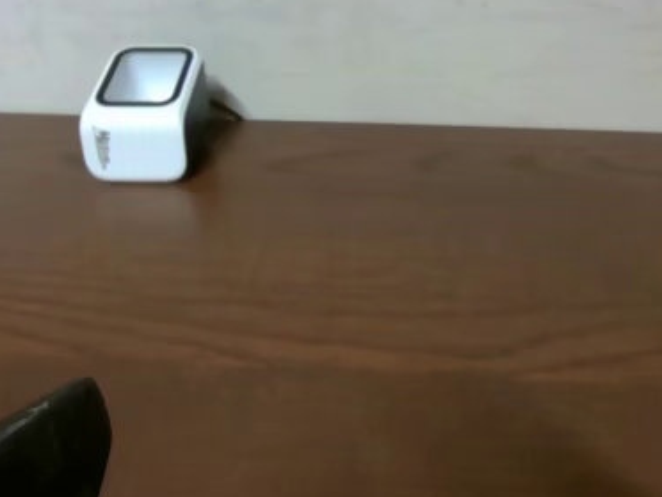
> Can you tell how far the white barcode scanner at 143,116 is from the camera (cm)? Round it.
The camera sees the white barcode scanner at 143,116 at a depth of 47 centimetres.
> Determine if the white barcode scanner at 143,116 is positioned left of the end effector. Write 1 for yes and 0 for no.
1
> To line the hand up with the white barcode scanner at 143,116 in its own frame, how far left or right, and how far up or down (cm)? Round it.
Aligning the claw with the white barcode scanner at 143,116 in the gripper's own frame takes 20 centimetres to the left and 5 centimetres down.
